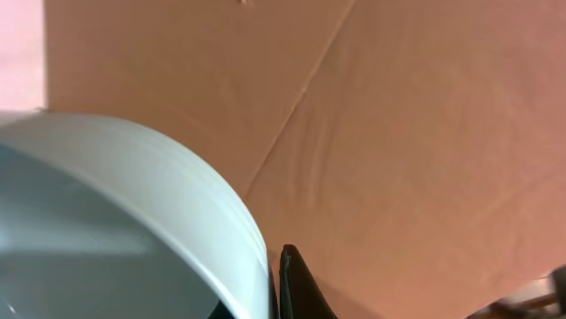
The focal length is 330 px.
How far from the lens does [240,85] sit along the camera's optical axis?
0.44 meters

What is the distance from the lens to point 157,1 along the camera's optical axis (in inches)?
16.35

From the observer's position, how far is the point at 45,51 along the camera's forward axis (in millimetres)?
527

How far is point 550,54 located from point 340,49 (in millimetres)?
198

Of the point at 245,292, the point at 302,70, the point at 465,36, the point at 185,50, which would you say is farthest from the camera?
the point at 185,50

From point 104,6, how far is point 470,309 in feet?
2.28

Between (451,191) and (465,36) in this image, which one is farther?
(451,191)

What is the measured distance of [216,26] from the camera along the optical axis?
407mm

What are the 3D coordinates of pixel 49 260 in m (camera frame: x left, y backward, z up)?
(0.079, -0.110, -0.034)

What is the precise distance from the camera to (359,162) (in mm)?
445

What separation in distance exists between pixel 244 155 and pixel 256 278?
434 mm

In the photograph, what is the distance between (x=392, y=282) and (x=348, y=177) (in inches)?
8.22

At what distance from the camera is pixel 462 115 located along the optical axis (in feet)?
1.22

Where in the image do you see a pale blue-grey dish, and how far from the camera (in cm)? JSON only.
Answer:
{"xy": [103, 236], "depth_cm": 10.9}

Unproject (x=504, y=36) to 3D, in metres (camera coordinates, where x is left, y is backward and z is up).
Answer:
(-0.213, -0.320, 0.119)

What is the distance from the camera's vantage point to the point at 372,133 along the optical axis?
41.7 centimetres

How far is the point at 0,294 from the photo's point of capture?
0.11 metres
